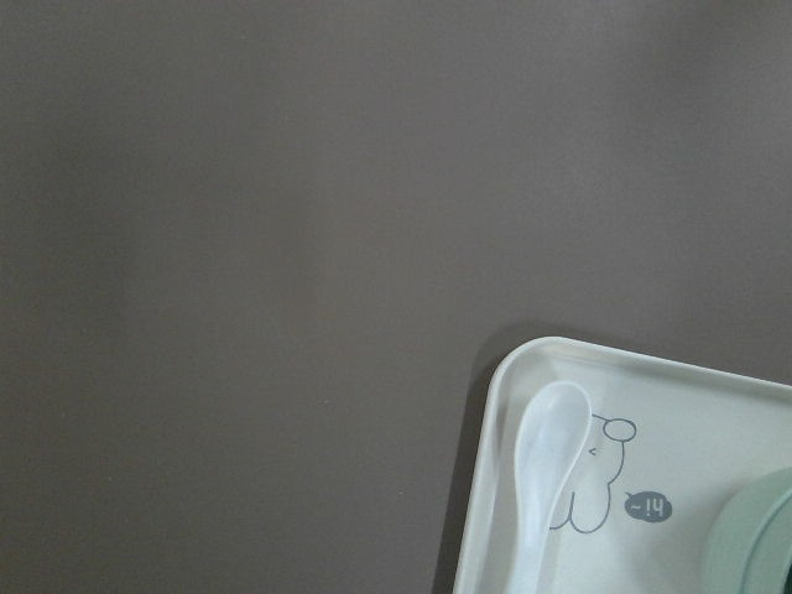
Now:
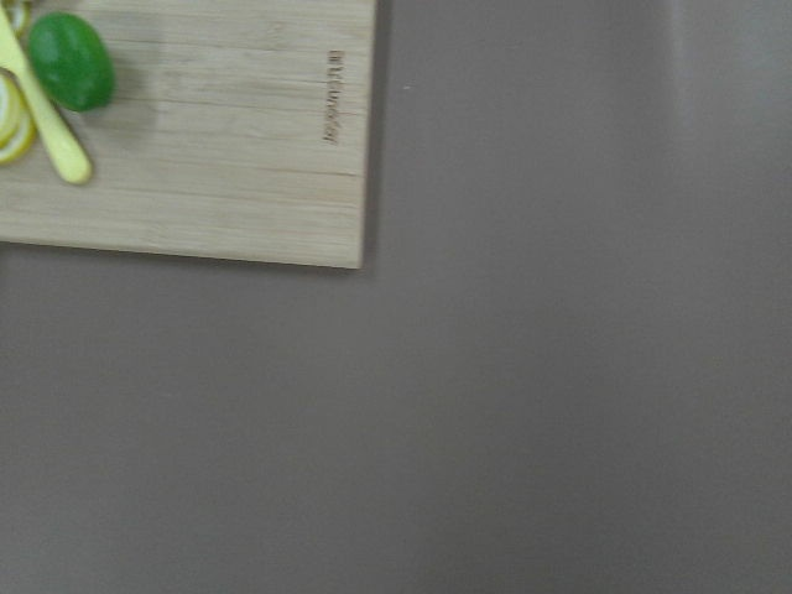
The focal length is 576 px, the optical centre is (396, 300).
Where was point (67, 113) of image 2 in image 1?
out of view
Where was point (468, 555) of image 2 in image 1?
out of view
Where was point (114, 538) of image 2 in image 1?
out of view
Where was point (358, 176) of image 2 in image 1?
out of view
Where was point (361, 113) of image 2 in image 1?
out of view
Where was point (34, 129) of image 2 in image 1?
out of view
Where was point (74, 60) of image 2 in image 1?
out of view
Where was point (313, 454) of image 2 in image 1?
out of view
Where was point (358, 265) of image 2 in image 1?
out of view
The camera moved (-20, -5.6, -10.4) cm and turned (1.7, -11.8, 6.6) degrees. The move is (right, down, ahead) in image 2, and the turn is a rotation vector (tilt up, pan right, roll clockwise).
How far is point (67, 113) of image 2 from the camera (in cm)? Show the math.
Same point in image 1: out of view, so can't triangulate
Estimated depth ≈ 43.3 cm
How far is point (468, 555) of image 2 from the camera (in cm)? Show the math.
Same point in image 1: out of view, so can't triangulate
Estimated depth ≈ 39.4 cm
